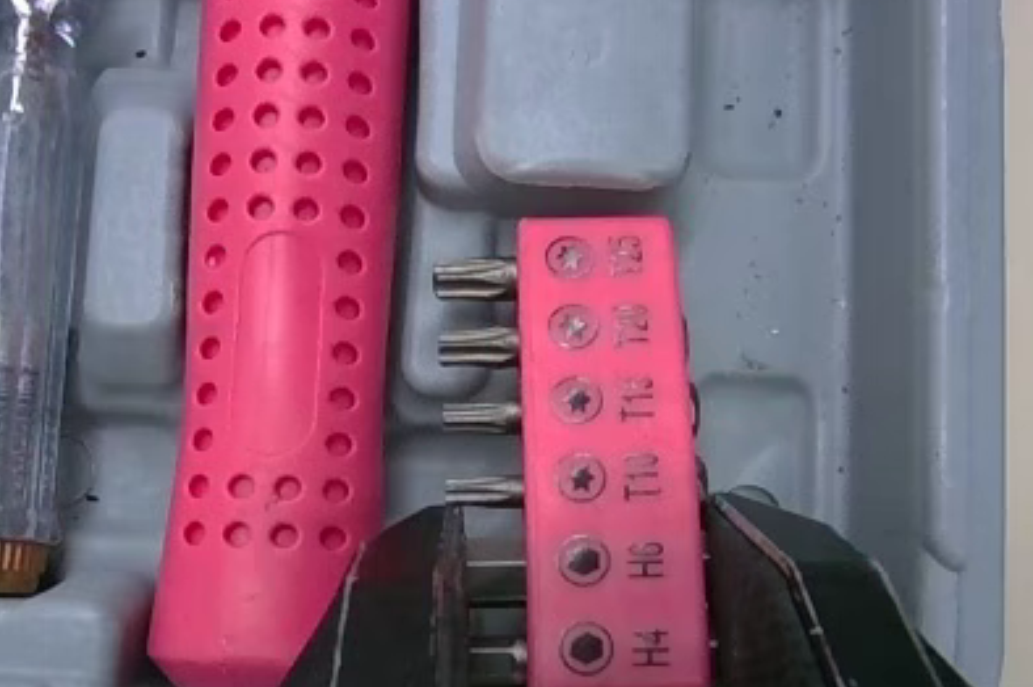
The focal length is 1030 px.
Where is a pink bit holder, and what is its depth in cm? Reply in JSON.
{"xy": [604, 381], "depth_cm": 10.0}
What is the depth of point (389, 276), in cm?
10.7
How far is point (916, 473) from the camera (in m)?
0.10
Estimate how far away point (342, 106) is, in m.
0.10
